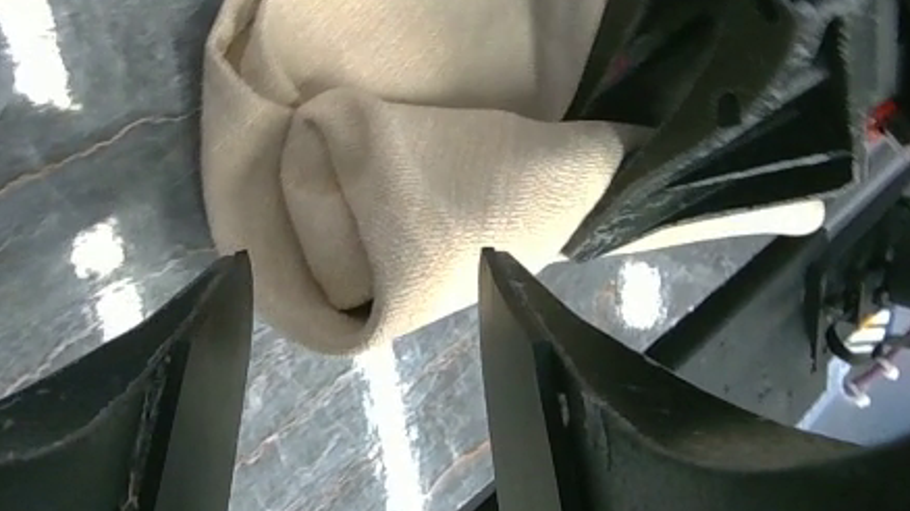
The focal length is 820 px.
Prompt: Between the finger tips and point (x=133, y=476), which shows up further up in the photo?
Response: the finger tips

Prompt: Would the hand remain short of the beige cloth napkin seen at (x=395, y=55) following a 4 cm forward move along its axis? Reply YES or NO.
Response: YES

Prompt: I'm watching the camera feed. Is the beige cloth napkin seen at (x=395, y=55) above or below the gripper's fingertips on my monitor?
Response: above

